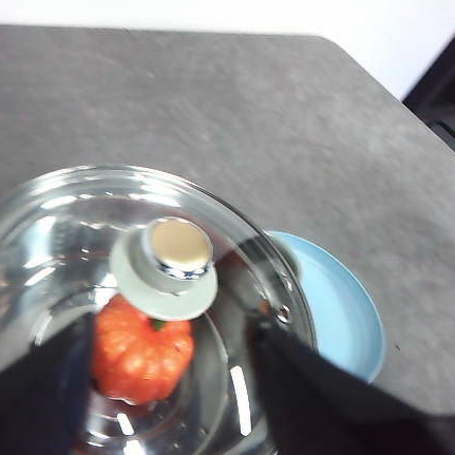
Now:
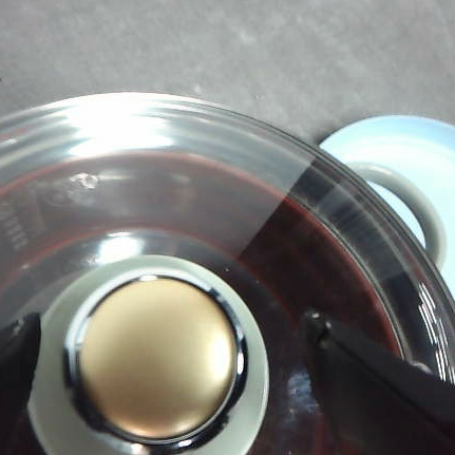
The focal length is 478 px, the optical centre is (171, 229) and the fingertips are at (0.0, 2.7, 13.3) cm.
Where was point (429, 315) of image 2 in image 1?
[288, 289]
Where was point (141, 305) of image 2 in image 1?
[173, 229]
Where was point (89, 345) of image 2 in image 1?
[153, 237]
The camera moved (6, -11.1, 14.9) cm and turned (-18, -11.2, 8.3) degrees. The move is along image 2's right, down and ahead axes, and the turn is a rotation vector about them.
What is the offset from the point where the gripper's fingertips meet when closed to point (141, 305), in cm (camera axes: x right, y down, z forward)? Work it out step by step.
Same point in image 1: (173, 229)
Lens distortion: small
Corrected for the turn = (173, 229) rotated by (18, 11.2, -8.3) degrees = (259, 65)
Disparity in y = 65 - 305 = -240 px
Pixels from centre = 65 - 229 = -164 px
Depth = (focal length * move down - pixels from centre * move ahead) / disparity = (478 * (-11.1) - (-164) * 14.9) / (-240) = (-5305.8 - (-2443.6)) / (-240) = -2862.2 / (-240) = 11.9 cm
Right of the camera = (x - centre x) * depth / focal length = (141 - 171) * 11.9 / 478 = -0.7 cm
Down from the camera = (y - centre y) * depth / focal length = (305 - 229) * 11.9 / 478 = 1.9 cm
From the fingertips = (right, down, depth) - fingertips = (-0.7, 1.9, 11.9) - (0.0, 2.7, 13.3) = (-0.7, -0.8, -1.4) cm
Is that point where the fingertips would close? maybe
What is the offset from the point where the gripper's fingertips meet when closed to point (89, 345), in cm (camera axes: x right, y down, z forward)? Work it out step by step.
Same point in image 1: (153, 237)
Lens distortion: small
Corrected for the turn = (153, 237) rotated by (18, 11.2, -8.3) degrees = (239, 77)
Disparity in y = 77 - 345 = -268 px
Pixels from centre = 77 - 229 = -152 px
Depth = (focal length * move down - pixels from centre * move ahead) / disparity = (478 * (-11.1) - (-152) * 14.9) / (-268) = (-5305.8 - (-2264.8)) / (-268) = -3041 / (-268) = 11.3 cm
Right of the camera = (x - centre x) * depth / focal length = (89 - 171) * 11.3 / 478 = -1.9 cm
Down from the camera = (y - centre y) * depth / focal length = (345 - 229) * 11.3 / 478 = 2.7 cm
From the fingertips = (right, down, depth) - fingertips = (-1.9, 2.7, 11.3) - (0.0, 2.7, 13.3) = (-1.9, 0.0, -2.0) cm
Is that point where the fingertips would close? yes
